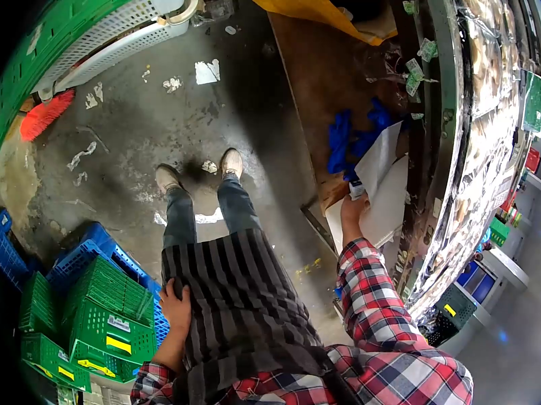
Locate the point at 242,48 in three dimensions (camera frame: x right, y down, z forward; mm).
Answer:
(-134, -616, 664)

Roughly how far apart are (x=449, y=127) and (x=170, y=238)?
70.2 centimetres

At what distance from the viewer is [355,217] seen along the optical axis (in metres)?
0.470

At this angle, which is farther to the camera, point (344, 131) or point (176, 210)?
point (176, 210)

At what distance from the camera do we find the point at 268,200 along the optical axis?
3.603 feet

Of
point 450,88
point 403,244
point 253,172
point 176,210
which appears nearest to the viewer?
point 450,88

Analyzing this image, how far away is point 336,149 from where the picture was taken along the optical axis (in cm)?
54.5

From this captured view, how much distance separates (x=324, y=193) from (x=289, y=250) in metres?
0.809

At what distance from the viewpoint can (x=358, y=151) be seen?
0.572 metres

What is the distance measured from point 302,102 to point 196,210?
0.757 m

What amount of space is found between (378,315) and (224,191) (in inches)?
28.54

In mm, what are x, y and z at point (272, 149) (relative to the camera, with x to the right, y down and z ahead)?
(7, -251, 967)

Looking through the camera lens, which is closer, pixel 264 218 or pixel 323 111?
pixel 323 111

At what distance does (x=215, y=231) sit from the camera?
1075 millimetres

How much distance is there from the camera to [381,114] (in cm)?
52.0

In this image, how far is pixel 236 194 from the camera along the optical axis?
2.648 ft

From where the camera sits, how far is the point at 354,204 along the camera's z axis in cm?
49.7

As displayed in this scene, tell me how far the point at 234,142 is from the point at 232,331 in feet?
2.401

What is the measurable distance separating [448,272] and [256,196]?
36.00 inches

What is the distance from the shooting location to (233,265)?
0.533 meters

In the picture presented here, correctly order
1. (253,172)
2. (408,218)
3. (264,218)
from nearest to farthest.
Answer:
(408,218) < (253,172) < (264,218)

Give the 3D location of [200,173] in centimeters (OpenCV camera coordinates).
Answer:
(-32.3, -12.9, 90.7)

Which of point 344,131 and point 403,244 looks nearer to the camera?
point 403,244
